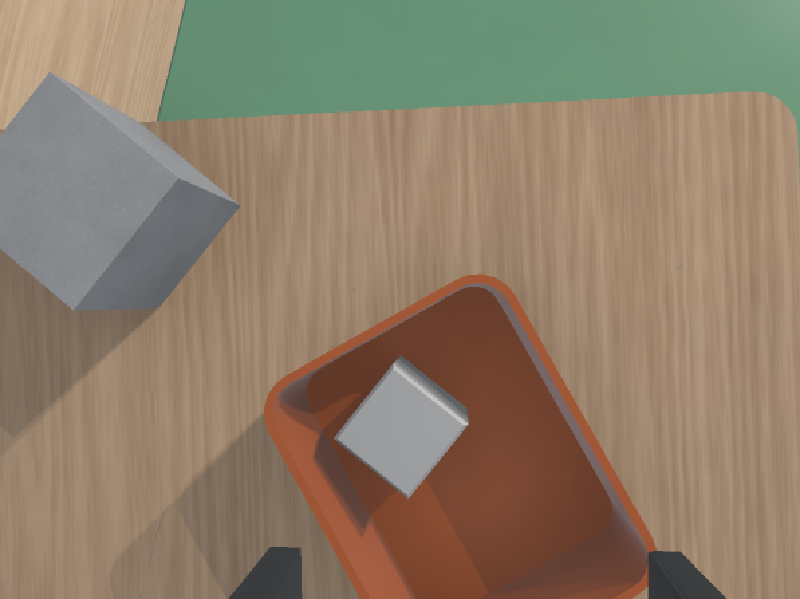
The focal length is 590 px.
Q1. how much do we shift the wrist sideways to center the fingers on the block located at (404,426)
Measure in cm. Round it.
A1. 2 cm to the left

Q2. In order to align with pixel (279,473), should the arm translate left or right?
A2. Left

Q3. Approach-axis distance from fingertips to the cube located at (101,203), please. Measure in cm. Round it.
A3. 7 cm

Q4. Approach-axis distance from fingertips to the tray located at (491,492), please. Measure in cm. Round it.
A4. 11 cm

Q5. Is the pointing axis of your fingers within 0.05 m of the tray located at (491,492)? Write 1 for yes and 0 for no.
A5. 1

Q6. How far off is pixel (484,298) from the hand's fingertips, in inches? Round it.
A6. 5 in

